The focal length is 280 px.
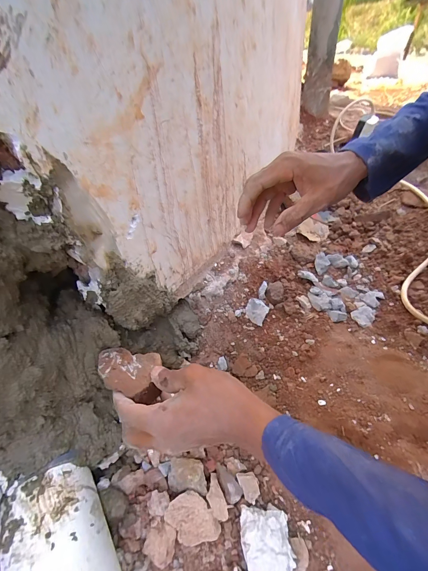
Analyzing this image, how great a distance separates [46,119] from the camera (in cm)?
19.7

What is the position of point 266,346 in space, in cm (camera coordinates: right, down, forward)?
(7.8, 9.0, 43.0)

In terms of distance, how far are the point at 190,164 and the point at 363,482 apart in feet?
1.159

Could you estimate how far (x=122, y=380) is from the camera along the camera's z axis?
0.308 meters

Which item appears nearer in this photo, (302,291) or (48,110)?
(48,110)

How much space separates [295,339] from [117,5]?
425 mm

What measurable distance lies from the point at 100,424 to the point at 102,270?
0.201 meters

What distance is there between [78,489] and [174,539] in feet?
0.379

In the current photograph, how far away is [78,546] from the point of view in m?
0.267

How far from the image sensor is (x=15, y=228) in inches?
8.38

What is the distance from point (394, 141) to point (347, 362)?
0.929 feet

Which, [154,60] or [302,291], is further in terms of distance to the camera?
[302,291]

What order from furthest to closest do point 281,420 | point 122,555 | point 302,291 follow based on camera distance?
point 302,291, point 122,555, point 281,420

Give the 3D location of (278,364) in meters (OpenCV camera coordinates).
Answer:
(0.092, 0.111, 0.412)

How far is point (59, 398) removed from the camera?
1.048 ft

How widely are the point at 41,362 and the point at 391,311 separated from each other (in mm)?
515

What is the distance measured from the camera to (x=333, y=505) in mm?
194

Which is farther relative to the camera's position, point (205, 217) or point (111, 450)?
point (205, 217)

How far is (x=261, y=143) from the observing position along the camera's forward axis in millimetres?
589

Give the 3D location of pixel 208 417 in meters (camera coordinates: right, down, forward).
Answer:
(-0.005, 0.113, 0.253)

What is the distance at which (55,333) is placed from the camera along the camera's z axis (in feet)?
1.001

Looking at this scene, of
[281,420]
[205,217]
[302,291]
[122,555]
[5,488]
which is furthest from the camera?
[302,291]

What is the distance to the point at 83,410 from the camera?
0.349 metres
